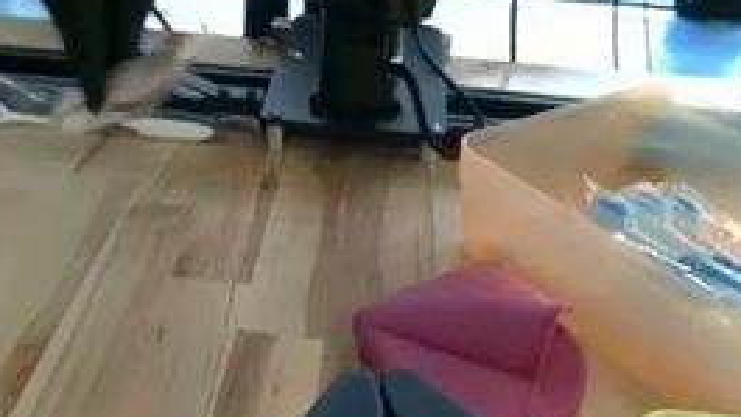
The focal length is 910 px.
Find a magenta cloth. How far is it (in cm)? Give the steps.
Location: (468, 328)
Edges: (388, 296), (583, 394)
Size in pixels = √((583 - 388)² + (394 - 296)²) = 218 px
Real size ≈ 10.3 cm
Depth = focal length · real size / size in pixels = 910 · 10.3 / 218 = 43.0 cm
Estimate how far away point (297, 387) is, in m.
0.42
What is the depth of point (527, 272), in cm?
48.3
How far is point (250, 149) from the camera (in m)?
0.62
